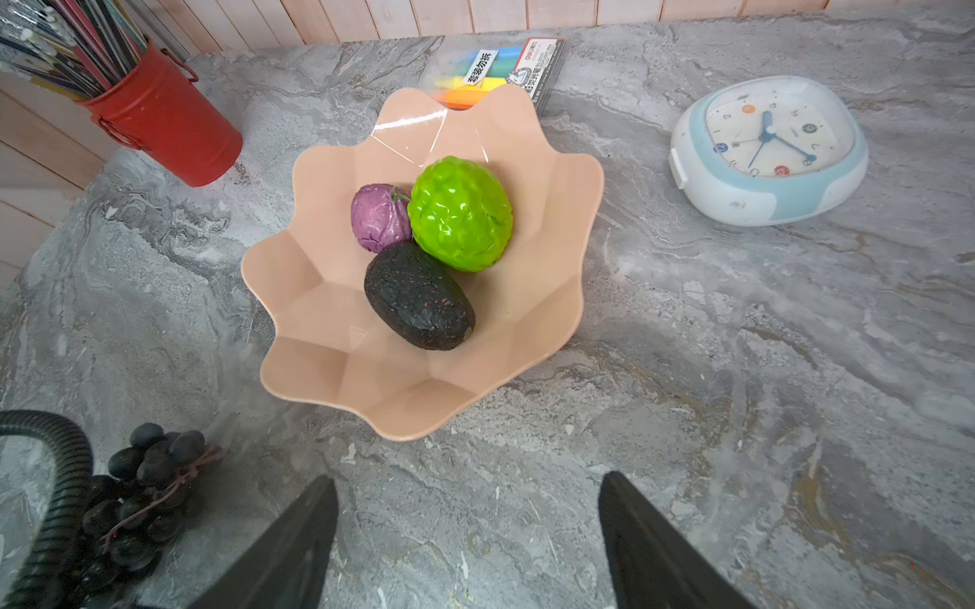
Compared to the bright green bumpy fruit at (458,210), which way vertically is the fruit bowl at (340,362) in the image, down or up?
down

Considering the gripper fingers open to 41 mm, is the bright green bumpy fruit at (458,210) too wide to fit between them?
yes

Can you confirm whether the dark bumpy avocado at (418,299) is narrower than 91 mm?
yes

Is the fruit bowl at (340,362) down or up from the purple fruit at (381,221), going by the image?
down

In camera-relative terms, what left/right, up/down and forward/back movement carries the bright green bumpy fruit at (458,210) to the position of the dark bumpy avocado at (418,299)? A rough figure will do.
left 25 mm, then down 53 mm, then back 1 mm

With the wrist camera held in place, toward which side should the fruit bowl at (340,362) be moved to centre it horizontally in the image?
right

